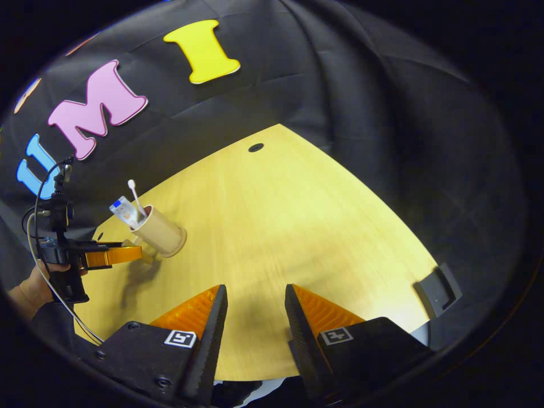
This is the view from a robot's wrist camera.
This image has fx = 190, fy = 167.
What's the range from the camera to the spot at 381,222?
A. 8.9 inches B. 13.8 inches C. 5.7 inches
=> A.
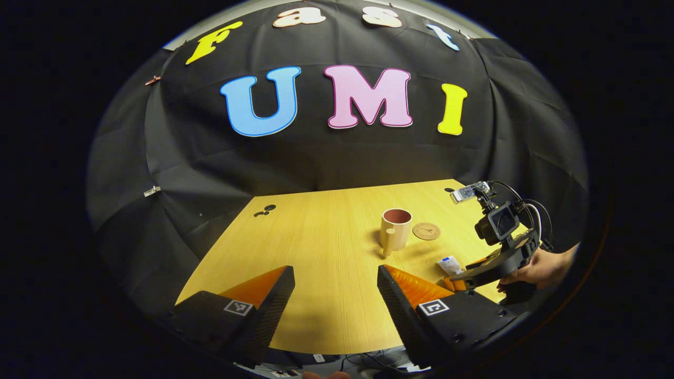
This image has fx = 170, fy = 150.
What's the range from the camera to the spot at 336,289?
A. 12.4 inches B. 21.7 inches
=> A.
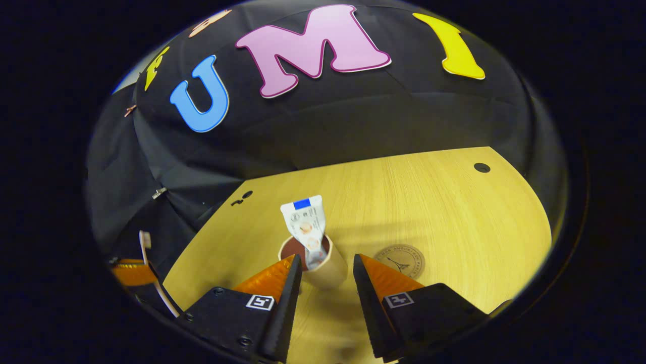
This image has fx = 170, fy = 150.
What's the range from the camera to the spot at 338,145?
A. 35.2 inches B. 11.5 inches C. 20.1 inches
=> C.
